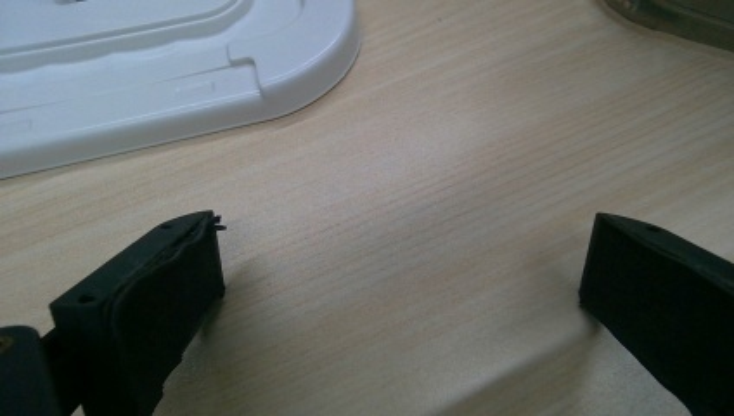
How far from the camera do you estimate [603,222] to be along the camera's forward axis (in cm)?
7.8

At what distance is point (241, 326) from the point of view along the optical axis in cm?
9.6

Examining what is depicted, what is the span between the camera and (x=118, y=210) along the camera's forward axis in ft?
0.362

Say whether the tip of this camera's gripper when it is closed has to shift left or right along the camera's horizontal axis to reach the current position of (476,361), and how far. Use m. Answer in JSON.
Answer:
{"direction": "right", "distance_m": 0.017}

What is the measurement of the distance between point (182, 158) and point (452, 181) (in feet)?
0.276

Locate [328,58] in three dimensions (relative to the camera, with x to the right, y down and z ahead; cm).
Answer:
(-1.2, -4.8, 11.9)

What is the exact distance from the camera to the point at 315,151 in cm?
11.8

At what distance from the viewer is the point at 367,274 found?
0.334 feet

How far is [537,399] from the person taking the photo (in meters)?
0.089

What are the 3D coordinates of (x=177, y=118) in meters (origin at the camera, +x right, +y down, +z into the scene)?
(-0.058, -0.027, 0.114)

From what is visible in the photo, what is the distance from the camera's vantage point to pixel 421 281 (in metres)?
0.101

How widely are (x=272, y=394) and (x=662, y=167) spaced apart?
0.130m

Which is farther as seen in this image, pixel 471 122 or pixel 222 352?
pixel 471 122

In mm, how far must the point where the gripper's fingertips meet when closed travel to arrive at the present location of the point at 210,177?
60

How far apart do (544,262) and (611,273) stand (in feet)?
0.086

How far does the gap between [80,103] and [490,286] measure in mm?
134

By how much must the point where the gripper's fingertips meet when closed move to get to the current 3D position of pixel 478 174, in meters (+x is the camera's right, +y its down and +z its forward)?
(0.024, -0.018, 0.001)

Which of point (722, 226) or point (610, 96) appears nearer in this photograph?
point (722, 226)

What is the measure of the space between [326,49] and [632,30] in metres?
0.117

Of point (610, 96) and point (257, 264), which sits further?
point (610, 96)

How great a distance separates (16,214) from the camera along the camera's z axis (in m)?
0.110

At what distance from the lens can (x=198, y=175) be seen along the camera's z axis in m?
0.115

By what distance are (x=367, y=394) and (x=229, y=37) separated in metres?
0.121

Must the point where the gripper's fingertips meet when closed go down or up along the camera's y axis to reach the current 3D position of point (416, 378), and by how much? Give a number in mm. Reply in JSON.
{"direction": "down", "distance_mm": 34}

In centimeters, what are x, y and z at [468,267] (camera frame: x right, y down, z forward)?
(2.7, 1.6, 10.2)
